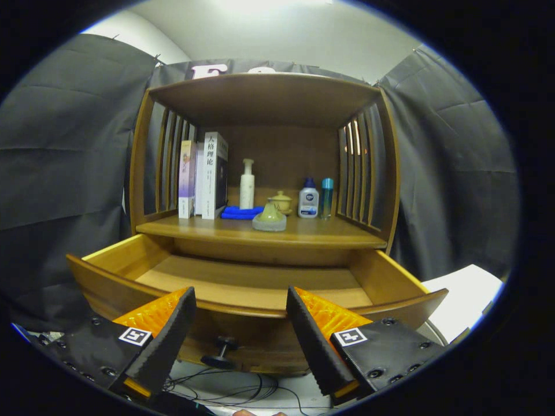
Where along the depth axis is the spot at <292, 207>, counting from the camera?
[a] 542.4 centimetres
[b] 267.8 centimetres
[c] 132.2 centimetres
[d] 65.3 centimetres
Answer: [d] 65.3 centimetres
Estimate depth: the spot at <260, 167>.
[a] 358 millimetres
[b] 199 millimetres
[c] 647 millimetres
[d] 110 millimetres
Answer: [c] 647 millimetres
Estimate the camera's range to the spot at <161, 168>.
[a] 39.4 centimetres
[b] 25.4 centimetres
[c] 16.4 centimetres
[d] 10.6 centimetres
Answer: [a] 39.4 centimetres
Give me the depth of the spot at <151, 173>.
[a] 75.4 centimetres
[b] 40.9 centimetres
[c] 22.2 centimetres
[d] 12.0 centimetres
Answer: [a] 75.4 centimetres
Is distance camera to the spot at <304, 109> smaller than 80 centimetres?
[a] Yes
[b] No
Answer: [a] Yes
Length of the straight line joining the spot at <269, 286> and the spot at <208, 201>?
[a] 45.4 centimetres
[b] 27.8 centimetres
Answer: [b] 27.8 centimetres
